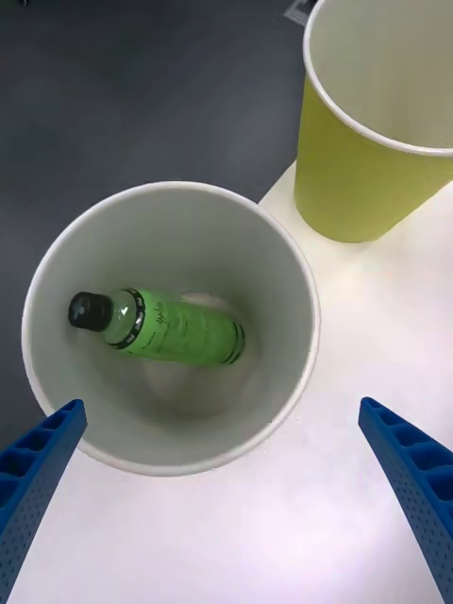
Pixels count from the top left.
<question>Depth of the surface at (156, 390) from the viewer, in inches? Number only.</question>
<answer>18.0</answer>
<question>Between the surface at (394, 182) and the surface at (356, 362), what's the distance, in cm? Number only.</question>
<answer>23.0</answer>
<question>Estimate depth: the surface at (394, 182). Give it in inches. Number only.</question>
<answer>13.2</answer>
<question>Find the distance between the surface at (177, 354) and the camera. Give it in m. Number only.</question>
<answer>0.362</answer>
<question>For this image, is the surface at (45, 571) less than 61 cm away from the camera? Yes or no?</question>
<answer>yes</answer>
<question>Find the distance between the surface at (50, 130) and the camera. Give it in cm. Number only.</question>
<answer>147.3</answer>
